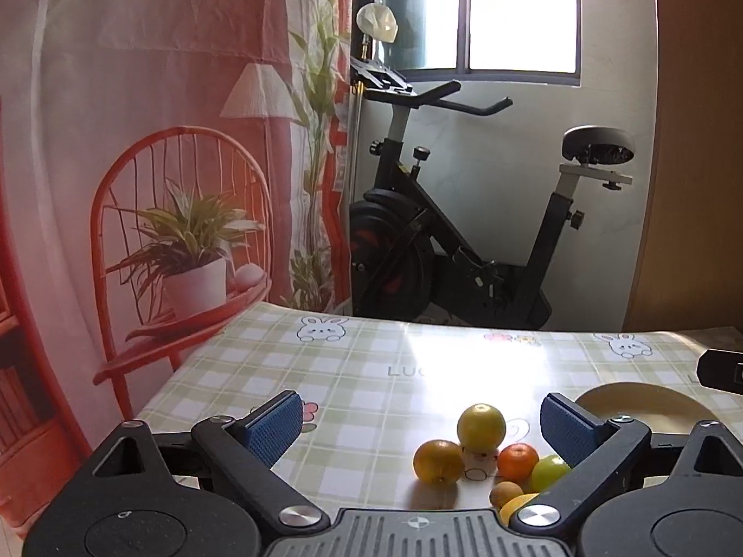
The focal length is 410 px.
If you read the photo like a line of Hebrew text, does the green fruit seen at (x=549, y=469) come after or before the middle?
Before.
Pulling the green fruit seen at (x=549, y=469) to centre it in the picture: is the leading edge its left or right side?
Left.
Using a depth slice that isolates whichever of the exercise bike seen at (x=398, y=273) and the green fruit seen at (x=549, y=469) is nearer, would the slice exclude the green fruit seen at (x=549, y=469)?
No.
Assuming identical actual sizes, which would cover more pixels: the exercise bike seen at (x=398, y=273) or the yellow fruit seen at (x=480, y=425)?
The yellow fruit.
